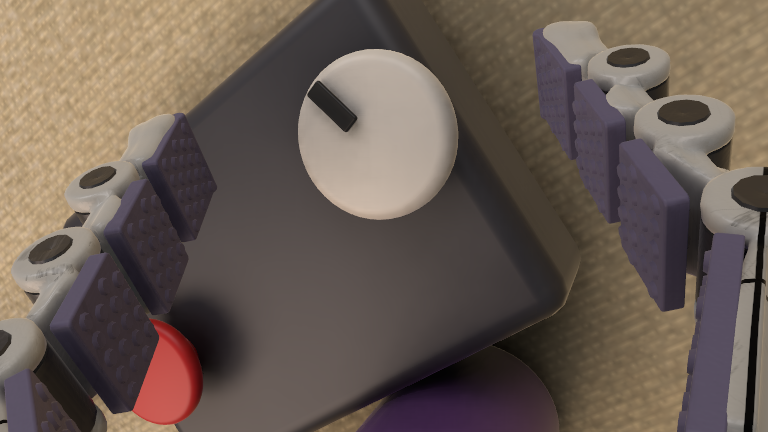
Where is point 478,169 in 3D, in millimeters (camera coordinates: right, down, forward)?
(25, -12, 173)

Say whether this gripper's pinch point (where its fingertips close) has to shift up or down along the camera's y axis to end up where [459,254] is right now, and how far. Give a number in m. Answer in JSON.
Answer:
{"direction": "down", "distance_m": 0.028}

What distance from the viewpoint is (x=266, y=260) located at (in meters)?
0.201

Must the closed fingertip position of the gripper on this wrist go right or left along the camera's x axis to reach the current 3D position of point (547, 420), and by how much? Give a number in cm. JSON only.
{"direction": "right", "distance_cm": 5.7}

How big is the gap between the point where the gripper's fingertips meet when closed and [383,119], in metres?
0.010

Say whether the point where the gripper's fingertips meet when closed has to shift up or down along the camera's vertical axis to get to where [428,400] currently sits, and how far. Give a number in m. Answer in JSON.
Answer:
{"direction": "down", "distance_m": 0.072}

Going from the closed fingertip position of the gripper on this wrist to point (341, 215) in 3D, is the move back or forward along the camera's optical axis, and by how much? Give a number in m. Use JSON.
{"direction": "forward", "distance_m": 0.039}

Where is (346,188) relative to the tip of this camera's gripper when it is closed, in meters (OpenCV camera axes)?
(-0.005, 0.011, 0.015)

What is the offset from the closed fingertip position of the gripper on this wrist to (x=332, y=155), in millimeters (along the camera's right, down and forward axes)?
(-9, 3, 14)

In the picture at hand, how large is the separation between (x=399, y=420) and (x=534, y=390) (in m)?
0.057

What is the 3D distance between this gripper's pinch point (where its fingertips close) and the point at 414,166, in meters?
0.015

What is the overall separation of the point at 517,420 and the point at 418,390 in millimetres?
31

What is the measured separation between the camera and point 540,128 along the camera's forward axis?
0.692 ft

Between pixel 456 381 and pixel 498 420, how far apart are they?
0.019 metres

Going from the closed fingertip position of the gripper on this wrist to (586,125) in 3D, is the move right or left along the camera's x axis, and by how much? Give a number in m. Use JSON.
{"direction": "right", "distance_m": 0.041}

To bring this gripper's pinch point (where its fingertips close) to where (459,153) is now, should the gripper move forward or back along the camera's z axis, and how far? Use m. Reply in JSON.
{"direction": "forward", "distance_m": 0.024}

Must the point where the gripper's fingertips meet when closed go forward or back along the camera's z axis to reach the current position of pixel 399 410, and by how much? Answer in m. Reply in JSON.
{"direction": "forward", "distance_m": 0.038}

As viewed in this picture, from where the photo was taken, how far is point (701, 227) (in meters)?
0.090

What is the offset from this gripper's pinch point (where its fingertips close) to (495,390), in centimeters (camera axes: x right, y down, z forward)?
(3.9, 7.2, 5.2)

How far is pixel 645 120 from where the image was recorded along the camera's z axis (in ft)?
0.347
